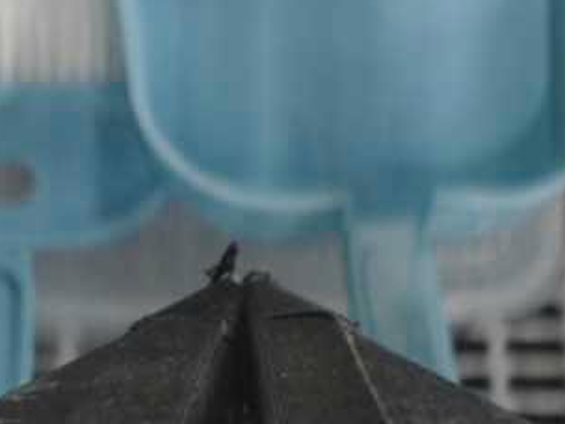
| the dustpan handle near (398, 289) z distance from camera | 33.5 cm. |
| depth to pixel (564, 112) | 37.9 cm. |
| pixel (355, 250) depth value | 34.0 cm. |
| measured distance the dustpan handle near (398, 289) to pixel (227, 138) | 8.1 cm. |
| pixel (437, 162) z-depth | 38.2 cm. |
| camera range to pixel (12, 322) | 35.3 cm. |
